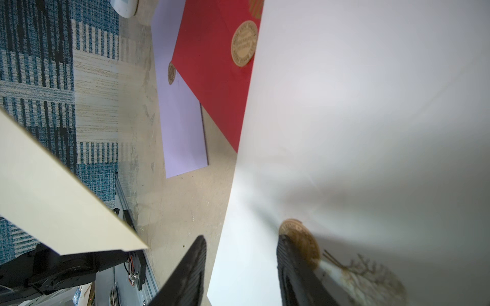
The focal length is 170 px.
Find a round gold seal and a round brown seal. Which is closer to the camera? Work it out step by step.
Round gold seal: pixel (244, 41), depth: about 11.6 cm
Round brown seal: pixel (172, 70), depth: about 20.7 cm
Depths: 11.6 < 20.7
Closer: round gold seal
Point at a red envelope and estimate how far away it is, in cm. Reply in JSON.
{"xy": [218, 81], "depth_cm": 13.8}
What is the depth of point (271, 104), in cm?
10.0
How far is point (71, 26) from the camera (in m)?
0.47
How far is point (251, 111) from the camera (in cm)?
11.3
